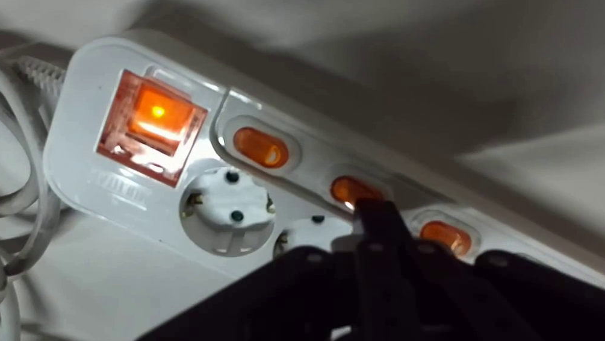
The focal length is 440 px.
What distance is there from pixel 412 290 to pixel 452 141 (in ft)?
0.393

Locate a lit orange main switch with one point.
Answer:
[161,114]

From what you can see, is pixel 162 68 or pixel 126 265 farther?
pixel 126 265

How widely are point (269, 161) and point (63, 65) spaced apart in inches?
4.20

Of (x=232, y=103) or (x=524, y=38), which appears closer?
(x=232, y=103)

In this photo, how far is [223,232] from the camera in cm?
19.3

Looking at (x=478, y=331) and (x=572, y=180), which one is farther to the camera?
(x=572, y=180)

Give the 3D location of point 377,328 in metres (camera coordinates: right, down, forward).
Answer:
(0.015, 0.031, 0.086)

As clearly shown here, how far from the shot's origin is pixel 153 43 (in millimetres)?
164

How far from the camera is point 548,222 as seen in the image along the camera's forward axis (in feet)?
0.708

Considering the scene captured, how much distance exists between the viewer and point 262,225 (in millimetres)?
191

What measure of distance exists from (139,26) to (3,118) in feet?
0.224

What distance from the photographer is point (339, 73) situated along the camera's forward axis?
195 mm

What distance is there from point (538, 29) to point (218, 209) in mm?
154

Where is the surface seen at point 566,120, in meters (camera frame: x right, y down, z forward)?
(0.117, -0.022, 0.198)

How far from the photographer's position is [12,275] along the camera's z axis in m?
0.200

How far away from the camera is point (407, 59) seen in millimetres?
192

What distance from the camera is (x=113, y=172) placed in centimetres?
17.2
